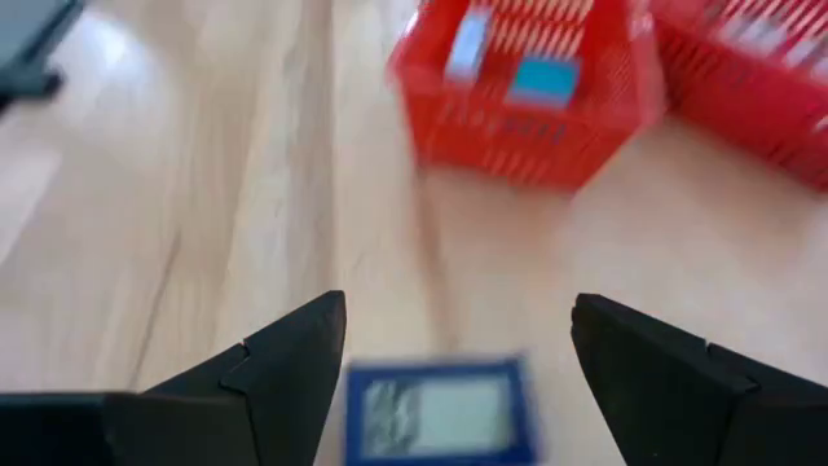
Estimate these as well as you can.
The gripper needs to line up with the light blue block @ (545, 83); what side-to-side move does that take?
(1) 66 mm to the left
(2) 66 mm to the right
2
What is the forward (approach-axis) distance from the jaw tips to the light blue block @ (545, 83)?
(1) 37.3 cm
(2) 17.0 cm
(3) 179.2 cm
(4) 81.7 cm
2
